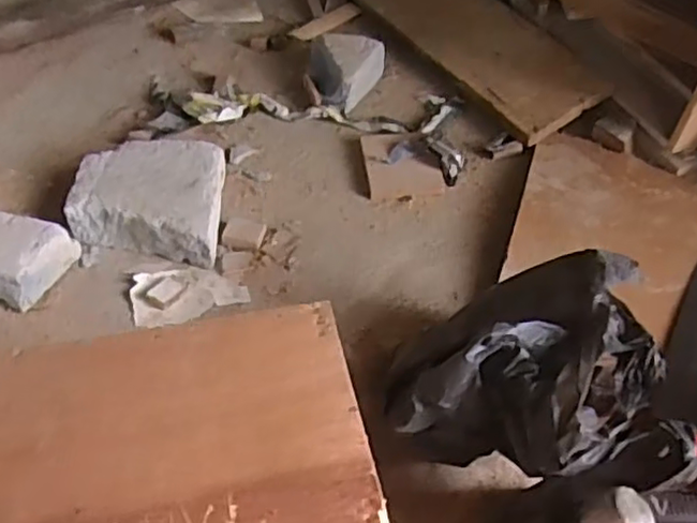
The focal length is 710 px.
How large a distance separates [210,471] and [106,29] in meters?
1.002

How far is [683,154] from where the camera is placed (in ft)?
3.671

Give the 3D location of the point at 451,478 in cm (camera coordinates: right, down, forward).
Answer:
(11.7, 24.6, 79.8)

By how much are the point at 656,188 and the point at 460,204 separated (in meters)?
0.299

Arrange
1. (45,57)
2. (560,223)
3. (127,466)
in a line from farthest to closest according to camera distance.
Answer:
1. (45,57)
2. (560,223)
3. (127,466)

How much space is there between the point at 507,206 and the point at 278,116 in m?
0.404

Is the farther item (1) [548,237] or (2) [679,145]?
(2) [679,145]

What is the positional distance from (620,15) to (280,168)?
26.53 inches

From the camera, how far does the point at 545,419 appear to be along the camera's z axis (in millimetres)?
607

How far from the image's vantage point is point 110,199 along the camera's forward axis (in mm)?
953

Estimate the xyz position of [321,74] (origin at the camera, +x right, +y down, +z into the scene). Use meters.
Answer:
(-0.046, -0.316, 1.190)

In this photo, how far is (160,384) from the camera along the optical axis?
60.0 centimetres

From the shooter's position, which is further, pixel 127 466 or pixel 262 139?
pixel 262 139

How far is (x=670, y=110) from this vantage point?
124.2 centimetres

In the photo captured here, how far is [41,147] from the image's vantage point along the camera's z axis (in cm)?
110.3

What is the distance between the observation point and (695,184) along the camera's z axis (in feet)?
3.502

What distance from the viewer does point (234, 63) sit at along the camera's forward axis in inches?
49.33

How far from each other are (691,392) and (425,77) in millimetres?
688

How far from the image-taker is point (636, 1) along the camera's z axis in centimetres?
122.1

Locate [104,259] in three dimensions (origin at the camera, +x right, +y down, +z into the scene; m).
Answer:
(-0.333, -0.002, 0.963)

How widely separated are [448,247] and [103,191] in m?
0.485

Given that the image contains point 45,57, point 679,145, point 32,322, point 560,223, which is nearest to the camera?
point 32,322

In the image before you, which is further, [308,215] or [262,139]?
[262,139]
